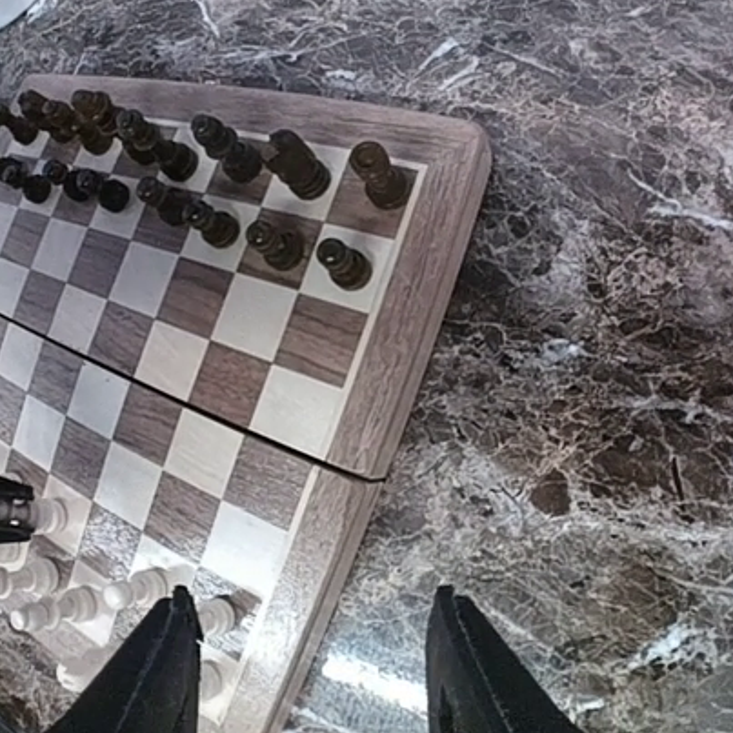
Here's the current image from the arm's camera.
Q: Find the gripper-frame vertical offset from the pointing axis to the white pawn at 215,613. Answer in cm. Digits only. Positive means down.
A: 11.2
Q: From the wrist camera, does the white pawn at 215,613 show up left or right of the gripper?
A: left
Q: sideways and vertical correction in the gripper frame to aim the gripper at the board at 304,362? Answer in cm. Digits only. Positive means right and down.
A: (-0.3, 3.3)
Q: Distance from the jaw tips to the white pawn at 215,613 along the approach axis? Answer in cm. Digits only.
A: 8.5
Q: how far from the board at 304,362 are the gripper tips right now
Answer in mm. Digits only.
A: 147
